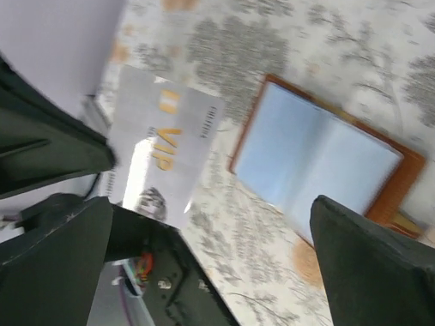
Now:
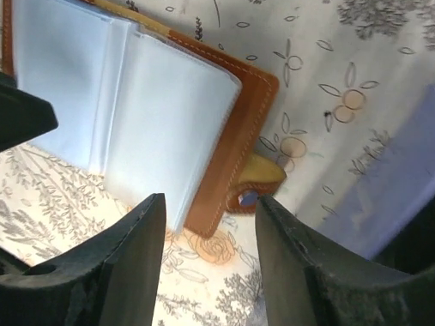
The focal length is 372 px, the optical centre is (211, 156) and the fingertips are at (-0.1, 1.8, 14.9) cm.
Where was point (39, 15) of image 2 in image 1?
[277, 103]
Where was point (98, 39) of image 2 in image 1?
[308, 119]
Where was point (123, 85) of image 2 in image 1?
[316, 148]
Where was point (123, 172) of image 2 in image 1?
[298, 212]
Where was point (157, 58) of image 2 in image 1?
[344, 134]
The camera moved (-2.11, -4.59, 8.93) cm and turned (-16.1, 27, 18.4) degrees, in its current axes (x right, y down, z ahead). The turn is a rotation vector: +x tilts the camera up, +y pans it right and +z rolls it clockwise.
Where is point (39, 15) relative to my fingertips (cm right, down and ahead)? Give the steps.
Match in image 1: (277, 103)
Lens distortion: too large to triangulate
Estimated depth ≈ 19.1 cm
Right of the camera = (x - centre x) · depth / focal length = (39 - 211) · 19.1 / 372 = -8.8 cm
Down from the camera = (y - centre y) · depth / focal length = (15 - 156) · 19.1 / 372 = -7.2 cm
From the fingertips = (right, down, depth) - fingertips = (-8.8, -7.2, 19.1) - (-0.1, 1.8, 14.9) = (-8.7, -9.0, 4.2) cm
Between the fingers? no
